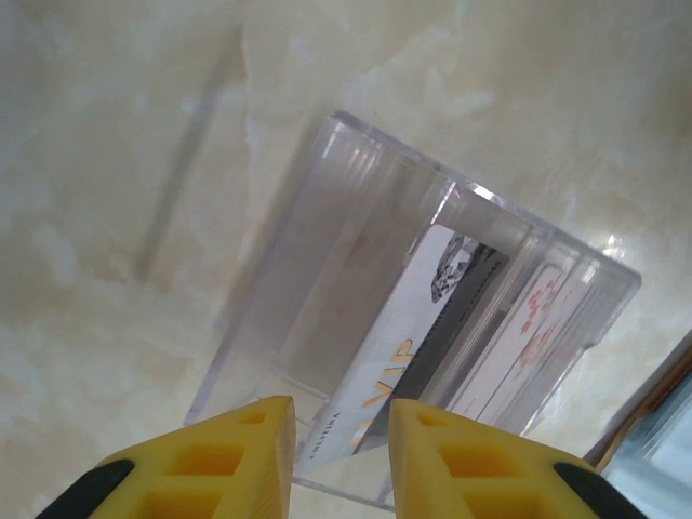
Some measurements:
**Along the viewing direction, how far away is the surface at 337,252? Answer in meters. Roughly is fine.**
0.17

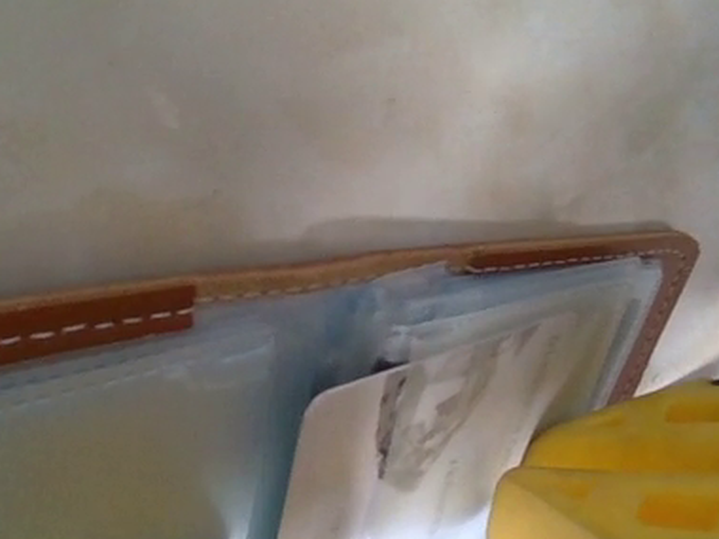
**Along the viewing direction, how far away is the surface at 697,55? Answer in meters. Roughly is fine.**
0.12

